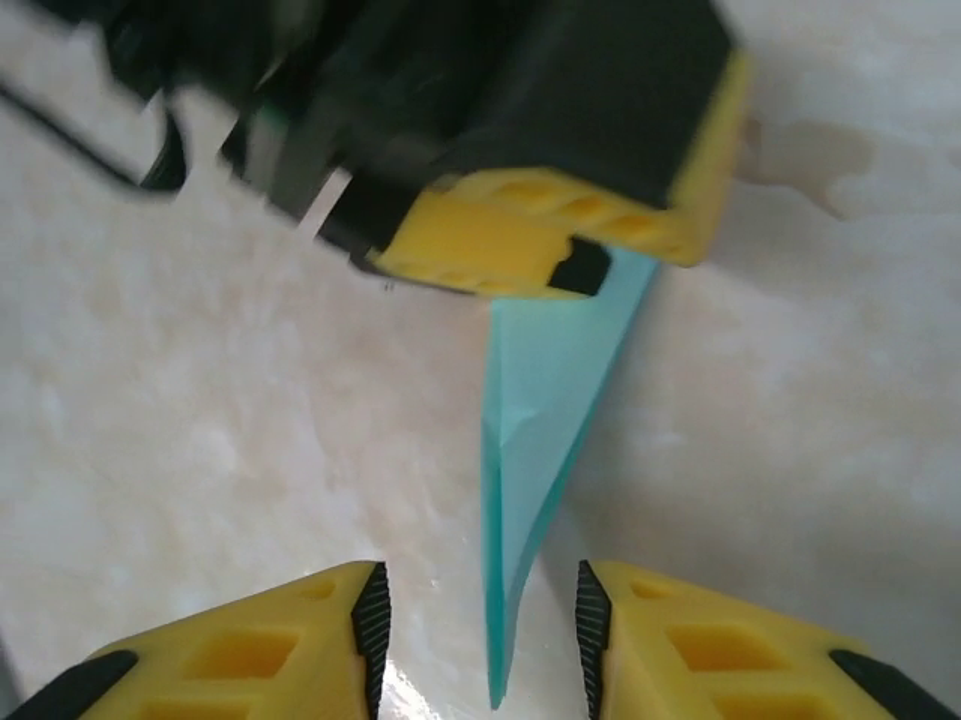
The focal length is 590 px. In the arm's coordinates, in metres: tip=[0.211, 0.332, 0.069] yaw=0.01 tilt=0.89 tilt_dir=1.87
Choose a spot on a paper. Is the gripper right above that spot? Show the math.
Paper: at (551, 351)
Going straight down, the gripper lands at: (565, 596)
Gap right in the picture ≈ 0.001 m
Gap up in the picture ≈ 0.064 m
Picture right, in the arm's axes = (cos(yaw), sin(yaw)) = (cos(0.01), sin(0.01)) = (1.000, 0.010)
Picture up, in the arm's axes = (-sin(yaw), cos(yaw)) = (-0.010, 1.000)
Move = gap right * picture right + gap up * picture up = 0.001 * (1.000, 0.010) + 0.064 * (-0.010, 1.000) = (0.000, 0.064) m
Goal = tip + move = (0.211, 0.332) + (0.000, 0.064) = (0.211, 0.396) m
Distance to move = sqrt(0.000^2 + 0.064^2) = 0.064 m
Lined up (within 0.02 m)? 0.064 >= 0.02, so no
